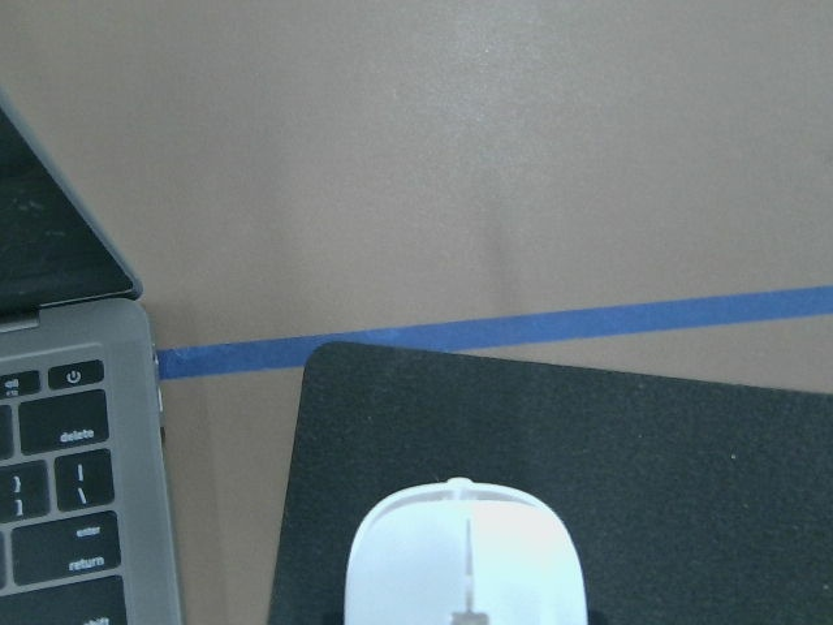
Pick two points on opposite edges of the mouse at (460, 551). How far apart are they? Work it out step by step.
Actual span ≈ 5.8 cm
Edge pixels: (350, 551), (577, 551)
Apparent span = 577 - 350 = 227 px
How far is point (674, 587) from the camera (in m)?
0.194
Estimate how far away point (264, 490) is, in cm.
19.5
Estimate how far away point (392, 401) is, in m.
0.200
